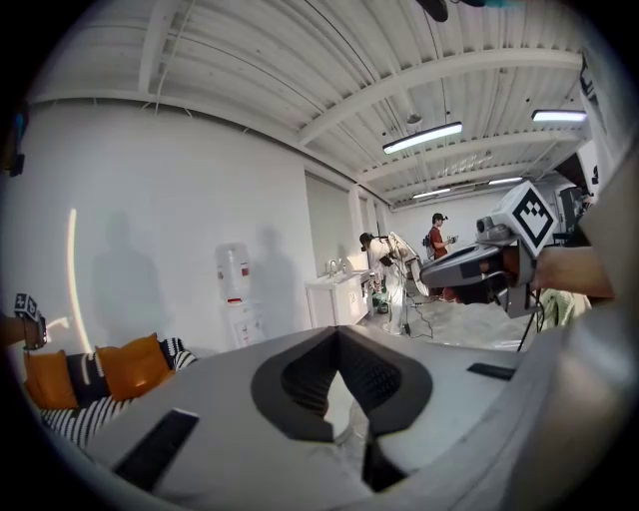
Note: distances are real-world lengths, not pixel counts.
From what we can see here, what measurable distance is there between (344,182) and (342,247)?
144.4 cm

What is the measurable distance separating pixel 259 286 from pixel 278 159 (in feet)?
5.278

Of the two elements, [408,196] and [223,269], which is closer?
[223,269]

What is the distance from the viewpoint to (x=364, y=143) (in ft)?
7.125

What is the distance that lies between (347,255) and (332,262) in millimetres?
907

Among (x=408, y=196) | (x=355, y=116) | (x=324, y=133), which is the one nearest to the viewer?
(x=355, y=116)

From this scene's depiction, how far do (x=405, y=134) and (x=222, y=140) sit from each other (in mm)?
2590

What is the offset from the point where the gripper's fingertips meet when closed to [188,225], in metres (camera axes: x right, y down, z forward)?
(-1.157, -0.269, 0.859)

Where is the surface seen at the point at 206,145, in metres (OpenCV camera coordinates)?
(-1.193, -1.044, 1.051)

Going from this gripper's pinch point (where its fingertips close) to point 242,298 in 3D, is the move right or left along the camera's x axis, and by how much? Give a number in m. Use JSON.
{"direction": "left", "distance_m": 0.672}

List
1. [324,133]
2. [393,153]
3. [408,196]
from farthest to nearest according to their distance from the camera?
1. [408,196]
2. [393,153]
3. [324,133]

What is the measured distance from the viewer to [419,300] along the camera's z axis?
8.194ft

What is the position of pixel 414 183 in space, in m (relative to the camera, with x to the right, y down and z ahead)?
(2.590, -2.027, 3.889)

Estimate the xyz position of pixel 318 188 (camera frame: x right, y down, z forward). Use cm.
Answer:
(-17.4, -113.9, 259.0)

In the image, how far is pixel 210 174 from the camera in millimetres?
1110

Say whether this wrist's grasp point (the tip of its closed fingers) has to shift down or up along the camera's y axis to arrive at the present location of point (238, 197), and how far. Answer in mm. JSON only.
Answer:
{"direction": "up", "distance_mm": 596}

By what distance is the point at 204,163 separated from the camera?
1056 mm

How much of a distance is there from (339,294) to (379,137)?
8.128 ft

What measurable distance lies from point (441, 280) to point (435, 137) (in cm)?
230.8

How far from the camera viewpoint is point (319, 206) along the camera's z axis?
2.544 meters

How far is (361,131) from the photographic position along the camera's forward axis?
1877mm

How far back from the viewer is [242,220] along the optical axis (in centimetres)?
135.4

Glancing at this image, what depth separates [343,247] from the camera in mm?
3010

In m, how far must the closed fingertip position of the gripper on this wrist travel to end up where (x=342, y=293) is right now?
1.681

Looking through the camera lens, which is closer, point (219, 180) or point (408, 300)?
point (219, 180)

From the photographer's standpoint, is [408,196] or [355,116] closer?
[355,116]

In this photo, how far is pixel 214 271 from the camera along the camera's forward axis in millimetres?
1108
